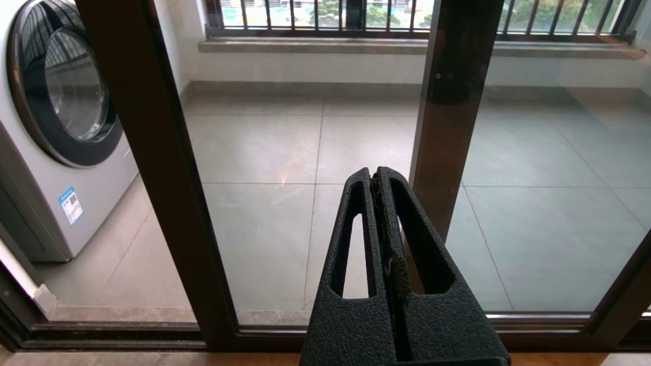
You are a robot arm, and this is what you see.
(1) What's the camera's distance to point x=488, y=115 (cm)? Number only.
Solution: 53.6
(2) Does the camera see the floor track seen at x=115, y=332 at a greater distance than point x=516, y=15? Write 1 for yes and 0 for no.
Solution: 1
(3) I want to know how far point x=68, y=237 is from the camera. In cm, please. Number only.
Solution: 113.9
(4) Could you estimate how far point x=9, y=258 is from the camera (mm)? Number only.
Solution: 917
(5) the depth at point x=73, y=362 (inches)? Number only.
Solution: 37.5
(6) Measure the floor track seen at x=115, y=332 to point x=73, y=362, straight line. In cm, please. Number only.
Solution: 10.9
